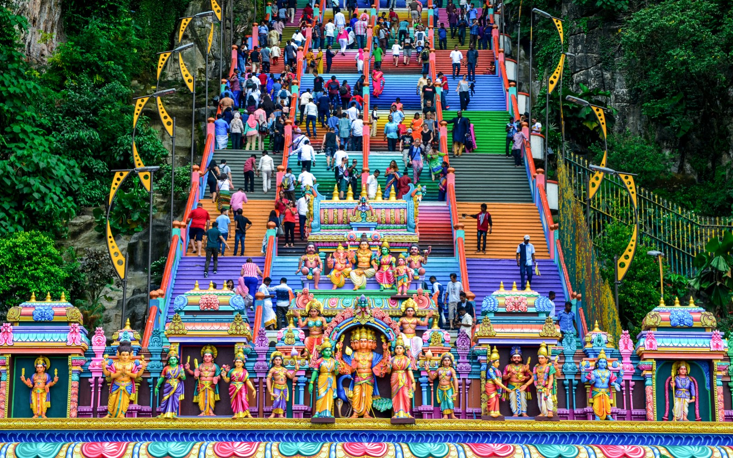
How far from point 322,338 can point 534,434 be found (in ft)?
12.6

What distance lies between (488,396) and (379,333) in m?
2.10

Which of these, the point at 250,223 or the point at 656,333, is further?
the point at 250,223

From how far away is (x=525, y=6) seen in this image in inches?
2085

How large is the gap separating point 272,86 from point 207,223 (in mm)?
10506

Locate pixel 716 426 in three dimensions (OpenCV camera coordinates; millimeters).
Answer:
(5492, 3097, 22547)

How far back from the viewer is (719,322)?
122 feet

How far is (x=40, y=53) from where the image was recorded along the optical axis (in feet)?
162

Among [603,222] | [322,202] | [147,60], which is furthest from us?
[147,60]

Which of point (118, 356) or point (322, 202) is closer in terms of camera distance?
point (118, 356)

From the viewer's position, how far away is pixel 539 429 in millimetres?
22469

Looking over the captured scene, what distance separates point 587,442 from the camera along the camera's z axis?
2244 centimetres

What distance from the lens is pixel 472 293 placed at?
3180 centimetres

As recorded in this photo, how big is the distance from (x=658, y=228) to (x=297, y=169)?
10.4 m

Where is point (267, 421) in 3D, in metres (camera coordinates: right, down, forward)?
(-1.55, 3.02, 22.48)

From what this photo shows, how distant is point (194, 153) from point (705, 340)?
2648 cm

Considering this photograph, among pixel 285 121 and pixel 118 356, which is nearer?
pixel 118 356

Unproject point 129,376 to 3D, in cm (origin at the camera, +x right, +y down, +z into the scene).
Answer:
(-385, 240, 2334)

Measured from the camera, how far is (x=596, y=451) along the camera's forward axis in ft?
73.0

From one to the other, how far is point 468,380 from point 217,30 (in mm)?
32720

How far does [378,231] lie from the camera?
34.1 meters

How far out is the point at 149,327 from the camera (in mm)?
31828

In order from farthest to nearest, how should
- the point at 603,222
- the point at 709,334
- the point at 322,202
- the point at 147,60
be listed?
1. the point at 147,60
2. the point at 603,222
3. the point at 322,202
4. the point at 709,334
